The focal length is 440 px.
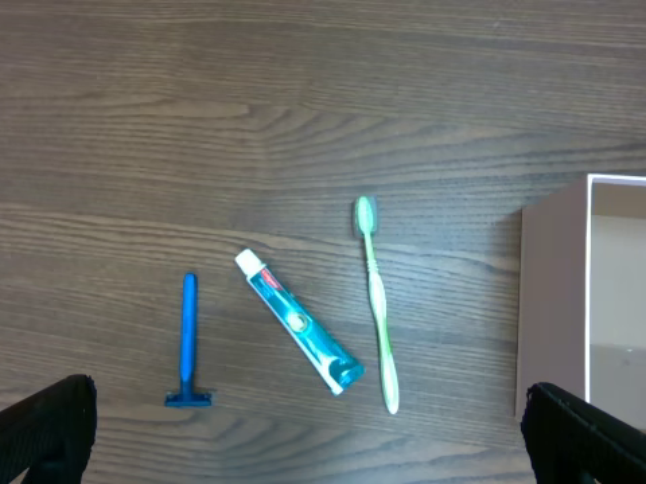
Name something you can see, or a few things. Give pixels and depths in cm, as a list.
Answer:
- blue razor [189, 342]: 36.9 cm
- toothpaste tube [300, 323]: 36.8 cm
- green toothbrush [378, 303]: 37.8 cm

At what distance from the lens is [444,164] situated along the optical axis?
1.331 feet

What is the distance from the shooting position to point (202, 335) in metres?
0.385

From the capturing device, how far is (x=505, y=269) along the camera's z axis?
39.1 cm

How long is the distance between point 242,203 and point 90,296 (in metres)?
0.162

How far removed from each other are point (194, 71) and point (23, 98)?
0.172 metres

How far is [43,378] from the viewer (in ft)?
1.251

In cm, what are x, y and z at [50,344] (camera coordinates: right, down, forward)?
(-24.6, 9.3, 38.6)

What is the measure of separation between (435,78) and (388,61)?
48 millimetres

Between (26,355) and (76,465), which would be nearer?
(76,465)

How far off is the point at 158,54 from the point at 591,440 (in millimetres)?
465

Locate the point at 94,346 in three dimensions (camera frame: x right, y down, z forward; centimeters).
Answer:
(-20.4, 9.3, 38.5)

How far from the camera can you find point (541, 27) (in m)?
0.425

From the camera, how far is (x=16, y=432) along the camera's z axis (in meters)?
0.069

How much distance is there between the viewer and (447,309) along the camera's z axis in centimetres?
38.6

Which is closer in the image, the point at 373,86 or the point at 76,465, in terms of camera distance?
the point at 76,465

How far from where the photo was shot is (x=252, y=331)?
38.6cm

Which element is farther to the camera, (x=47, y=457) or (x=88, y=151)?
(x=88, y=151)
